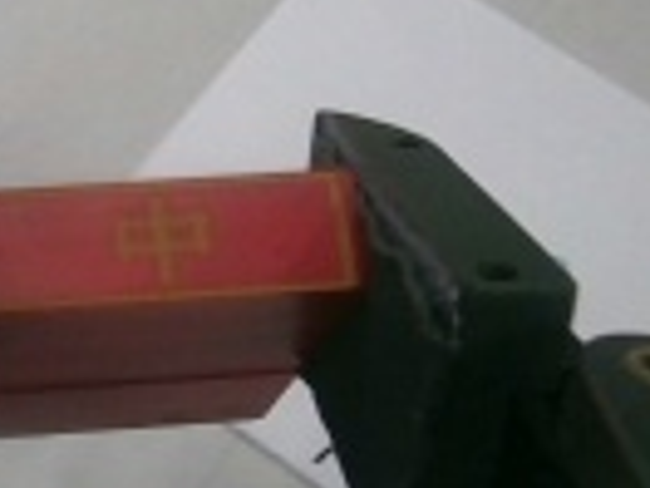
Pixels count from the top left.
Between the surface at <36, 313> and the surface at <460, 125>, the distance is 15 centimeters.
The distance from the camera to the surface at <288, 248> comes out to 8 centimeters.
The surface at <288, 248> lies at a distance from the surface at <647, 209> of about 15 centimeters.
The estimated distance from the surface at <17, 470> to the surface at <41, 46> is 8 centimeters.
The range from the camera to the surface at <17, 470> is 16 centimeters.
